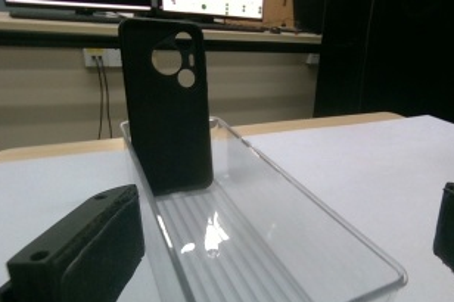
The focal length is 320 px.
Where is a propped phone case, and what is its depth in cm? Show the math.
Location: (167, 111)
Edge pixels: (159, 20), (178, 190)
Span in the image = √((178 - 159)² + (190 - 20)²) = 171 px
Actual span ≈ 16.4 cm
Depth = focal length · actual span / span in the image = 320 · 16.4 / 171 = 30.7 cm
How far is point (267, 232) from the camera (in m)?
0.273
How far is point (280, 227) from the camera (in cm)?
25.0
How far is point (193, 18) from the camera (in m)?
1.790
